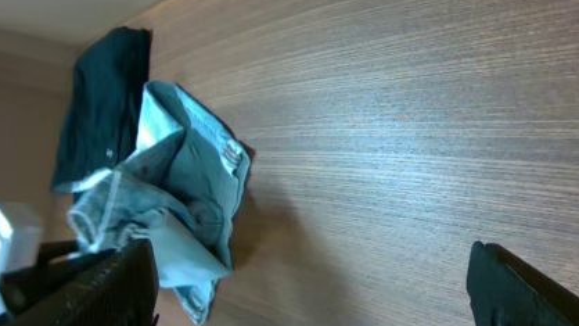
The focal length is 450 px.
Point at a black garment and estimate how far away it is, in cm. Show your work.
Location: (97, 139)
Edge pixels: (91, 171), (119, 28)
Apparent size = sqrt((119 - 91)^2 + (171 - 28)^2) = 146 px
Real size: about 22.6 cm
Distance from the camera = focal length * real size / apparent size = 450 * 22.6 / 146 = 69.7 cm
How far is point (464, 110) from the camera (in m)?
0.298
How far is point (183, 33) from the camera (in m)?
0.625
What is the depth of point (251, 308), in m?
0.425
